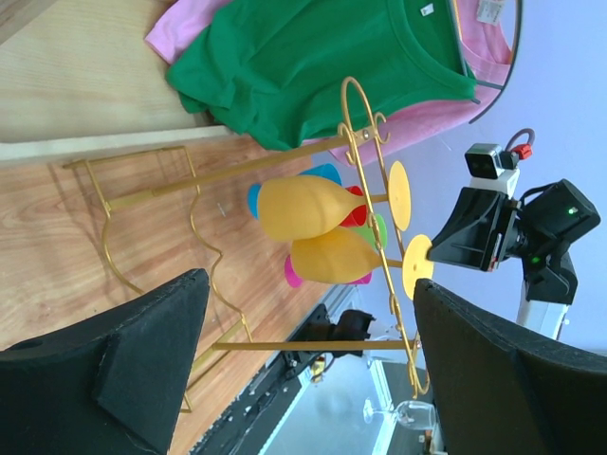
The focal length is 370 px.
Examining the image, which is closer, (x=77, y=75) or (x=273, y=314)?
(x=77, y=75)

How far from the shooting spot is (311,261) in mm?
464

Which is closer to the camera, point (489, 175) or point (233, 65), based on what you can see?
point (489, 175)

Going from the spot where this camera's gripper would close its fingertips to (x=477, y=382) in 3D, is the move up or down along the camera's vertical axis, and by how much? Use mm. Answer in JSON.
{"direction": "down", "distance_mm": 18}

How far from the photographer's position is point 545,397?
0.206 ft

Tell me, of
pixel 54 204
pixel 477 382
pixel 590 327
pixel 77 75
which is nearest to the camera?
pixel 477 382

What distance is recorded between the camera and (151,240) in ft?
1.684

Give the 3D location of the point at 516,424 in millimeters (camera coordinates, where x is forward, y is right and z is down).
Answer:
(72, 40, 38)

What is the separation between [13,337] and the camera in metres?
0.362

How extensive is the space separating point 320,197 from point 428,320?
1.017ft

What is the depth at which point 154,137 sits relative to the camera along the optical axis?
1.564 feet

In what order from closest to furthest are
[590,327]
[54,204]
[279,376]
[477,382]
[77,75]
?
[477,382]
[54,204]
[77,75]
[279,376]
[590,327]

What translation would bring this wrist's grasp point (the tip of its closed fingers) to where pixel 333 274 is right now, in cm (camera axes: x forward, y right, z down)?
(30.7, 3.0, 3.5)

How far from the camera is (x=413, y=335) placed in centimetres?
103.1

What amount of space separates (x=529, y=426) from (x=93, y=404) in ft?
0.273

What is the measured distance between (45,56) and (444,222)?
82.2 cm

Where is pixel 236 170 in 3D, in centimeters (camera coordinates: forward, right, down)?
(41.0, -8.1, -6.7)

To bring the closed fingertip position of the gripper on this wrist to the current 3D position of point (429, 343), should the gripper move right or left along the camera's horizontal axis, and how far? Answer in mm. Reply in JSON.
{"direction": "right", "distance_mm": 41}

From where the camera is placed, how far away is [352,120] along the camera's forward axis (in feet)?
2.187

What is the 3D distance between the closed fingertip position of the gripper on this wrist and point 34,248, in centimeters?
37.6

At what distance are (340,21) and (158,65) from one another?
0.288 metres

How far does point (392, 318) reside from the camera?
1.085m

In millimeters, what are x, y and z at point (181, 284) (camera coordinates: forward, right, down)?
(121, -42, 18)

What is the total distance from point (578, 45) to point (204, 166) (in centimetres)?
72.6

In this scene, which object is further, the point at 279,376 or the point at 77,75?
the point at 279,376

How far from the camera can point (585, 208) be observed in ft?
1.514

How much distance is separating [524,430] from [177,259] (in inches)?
21.02
